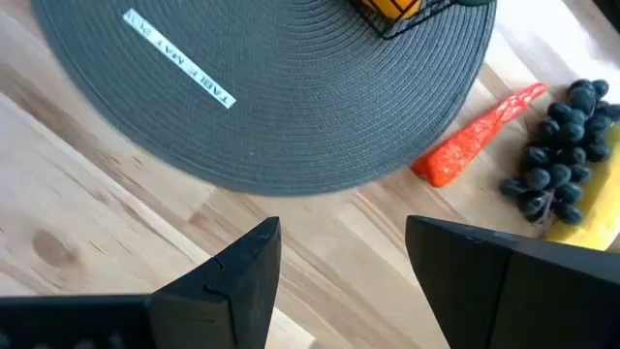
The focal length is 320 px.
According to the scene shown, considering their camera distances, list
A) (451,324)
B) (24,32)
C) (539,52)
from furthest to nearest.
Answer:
1. (539,52)
2. (24,32)
3. (451,324)

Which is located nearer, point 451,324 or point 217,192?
point 451,324

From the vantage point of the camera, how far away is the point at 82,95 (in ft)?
0.736

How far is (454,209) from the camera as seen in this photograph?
0.942ft

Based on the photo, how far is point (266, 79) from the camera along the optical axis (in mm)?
248

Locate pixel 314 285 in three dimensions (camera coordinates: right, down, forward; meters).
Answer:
(-0.002, 0.093, 0.264)

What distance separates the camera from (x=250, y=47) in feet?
0.804

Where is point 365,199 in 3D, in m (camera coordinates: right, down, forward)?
(0.042, 0.021, 0.270)

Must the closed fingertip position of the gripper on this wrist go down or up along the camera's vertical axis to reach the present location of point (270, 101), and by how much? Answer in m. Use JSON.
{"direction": "up", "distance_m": 0.077}

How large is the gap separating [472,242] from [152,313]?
66 mm

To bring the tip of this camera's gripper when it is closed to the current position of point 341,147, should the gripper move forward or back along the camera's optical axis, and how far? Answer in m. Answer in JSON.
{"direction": "forward", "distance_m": 0.153}

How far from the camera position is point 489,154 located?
0.292 metres

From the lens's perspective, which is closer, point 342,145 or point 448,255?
point 448,255

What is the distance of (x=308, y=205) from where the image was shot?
26.0 cm

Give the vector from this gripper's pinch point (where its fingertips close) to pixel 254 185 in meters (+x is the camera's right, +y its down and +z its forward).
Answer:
(-0.060, -0.010, 0.141)

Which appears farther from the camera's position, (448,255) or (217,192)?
(217,192)

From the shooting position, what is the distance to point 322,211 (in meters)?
0.262

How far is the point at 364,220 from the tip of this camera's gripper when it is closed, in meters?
0.165

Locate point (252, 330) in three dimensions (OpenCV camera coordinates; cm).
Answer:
(-1.5, 3.6, 7.2)

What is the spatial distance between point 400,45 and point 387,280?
20.5 centimetres

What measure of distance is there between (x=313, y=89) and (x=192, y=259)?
16.5cm

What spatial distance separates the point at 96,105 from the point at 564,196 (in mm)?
382

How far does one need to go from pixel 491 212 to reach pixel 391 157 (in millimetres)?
115

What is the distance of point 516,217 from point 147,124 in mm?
335

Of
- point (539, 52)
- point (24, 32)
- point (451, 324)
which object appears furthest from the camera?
point (539, 52)

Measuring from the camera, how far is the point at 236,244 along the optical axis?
8.1 centimetres

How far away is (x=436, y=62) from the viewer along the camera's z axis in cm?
27.6
